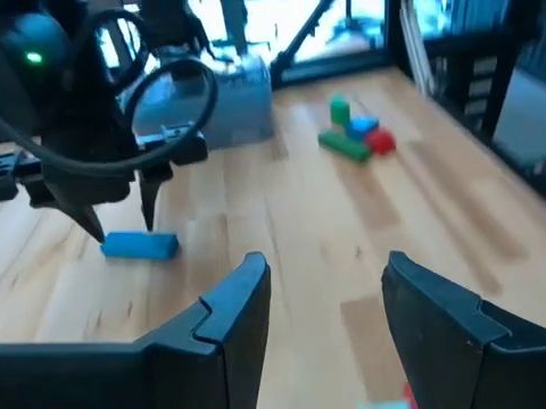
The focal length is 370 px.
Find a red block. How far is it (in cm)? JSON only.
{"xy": [380, 141], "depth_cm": 45.6}
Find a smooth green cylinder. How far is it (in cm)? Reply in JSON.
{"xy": [331, 140], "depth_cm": 47.7}
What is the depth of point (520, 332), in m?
0.061
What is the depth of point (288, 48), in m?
0.603
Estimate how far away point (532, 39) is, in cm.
65.5
